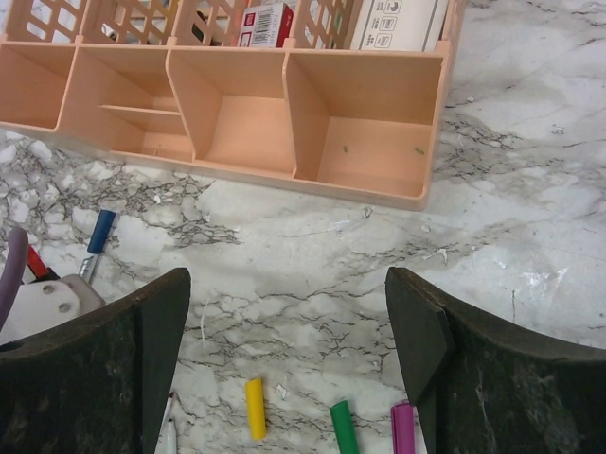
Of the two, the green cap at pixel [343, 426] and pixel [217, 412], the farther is pixel [217, 412].
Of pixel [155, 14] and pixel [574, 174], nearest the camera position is pixel [574, 174].
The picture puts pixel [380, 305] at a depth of 10.1 inches.
